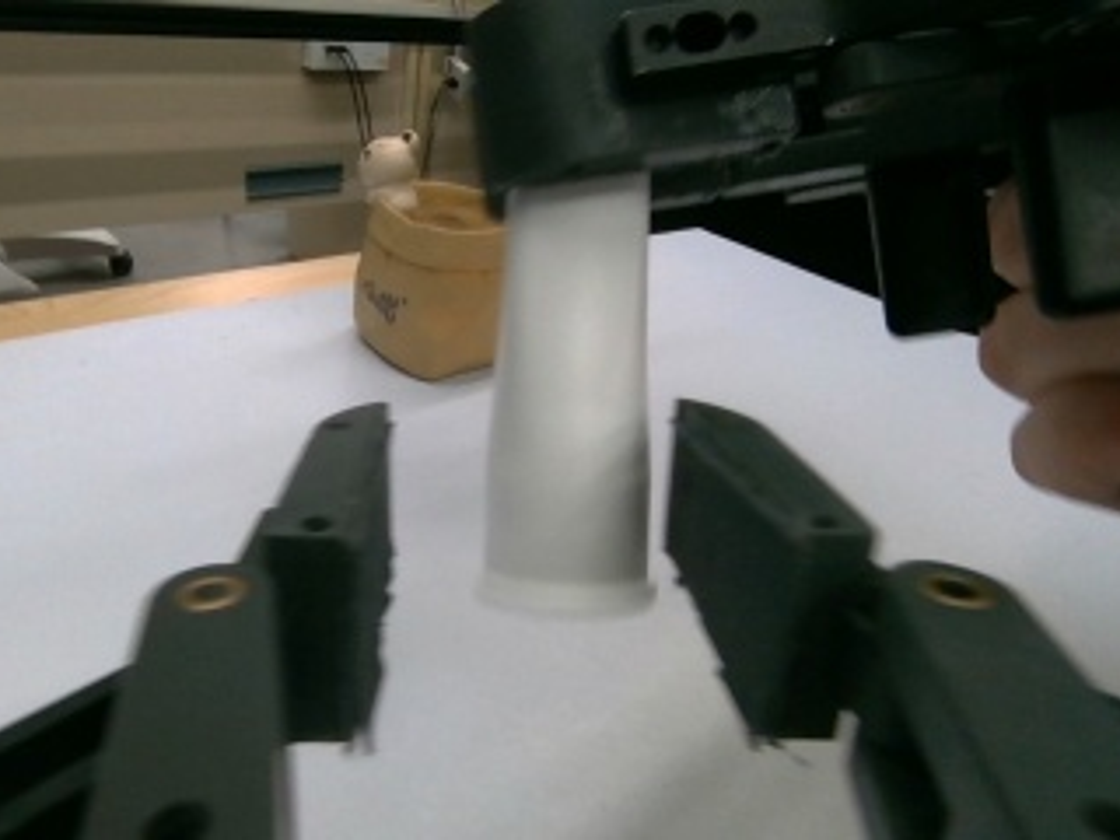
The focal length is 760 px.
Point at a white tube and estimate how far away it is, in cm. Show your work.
Pixel: (568, 470)
Edges: (565, 187), (565, 610)
Size in pixels = 610 - 187 = 423 px
Actual size ≈ 6.0 cm
Distance = focal length × actual size / size in pixels = 760 × 6.0 / 423 = 10.8 cm
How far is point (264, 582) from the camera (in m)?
0.073
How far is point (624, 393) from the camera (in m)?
0.111
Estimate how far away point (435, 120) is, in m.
1.570
